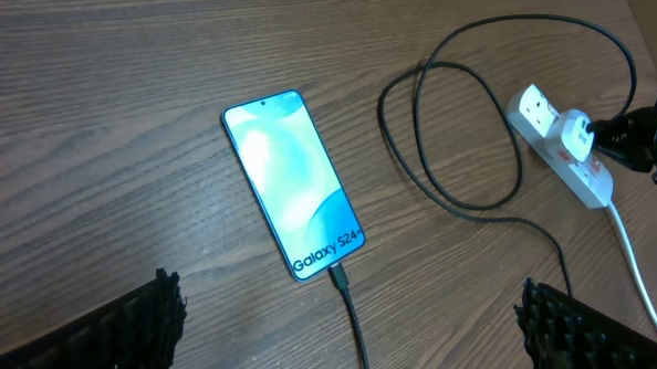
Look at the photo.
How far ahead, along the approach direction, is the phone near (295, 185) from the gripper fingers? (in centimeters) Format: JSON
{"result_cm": 20.4}
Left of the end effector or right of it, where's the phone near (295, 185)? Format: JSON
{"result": "left"}
